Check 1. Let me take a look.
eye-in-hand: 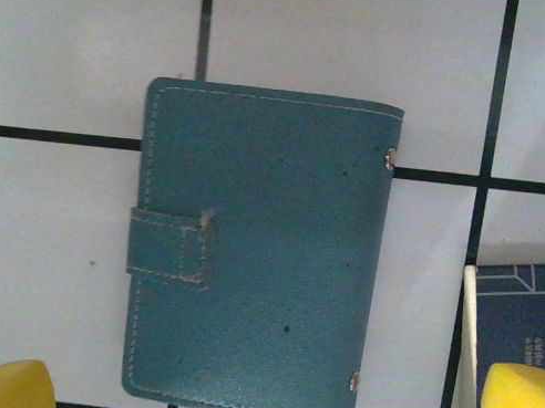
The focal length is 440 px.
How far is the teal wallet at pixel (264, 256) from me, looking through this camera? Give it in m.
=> 0.136
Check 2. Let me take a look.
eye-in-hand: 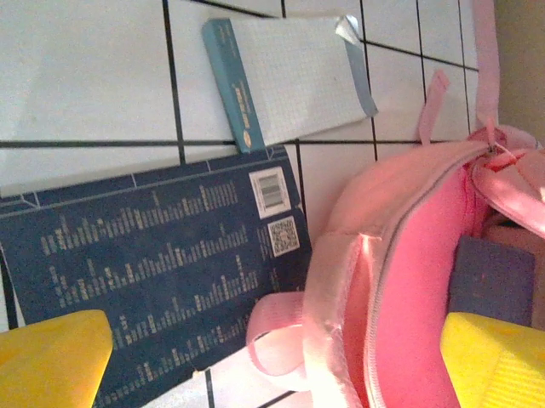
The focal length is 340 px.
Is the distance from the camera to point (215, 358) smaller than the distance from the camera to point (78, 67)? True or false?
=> False.
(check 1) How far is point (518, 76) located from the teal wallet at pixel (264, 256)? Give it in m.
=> 0.103
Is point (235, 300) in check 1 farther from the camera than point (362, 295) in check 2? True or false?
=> False.
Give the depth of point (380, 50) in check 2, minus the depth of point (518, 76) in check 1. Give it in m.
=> 0.196
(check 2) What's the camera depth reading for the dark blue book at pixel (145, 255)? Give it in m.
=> 0.196
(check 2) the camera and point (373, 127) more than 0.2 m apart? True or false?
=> True.
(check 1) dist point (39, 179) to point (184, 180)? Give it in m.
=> 0.057
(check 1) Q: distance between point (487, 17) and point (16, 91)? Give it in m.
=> 0.161
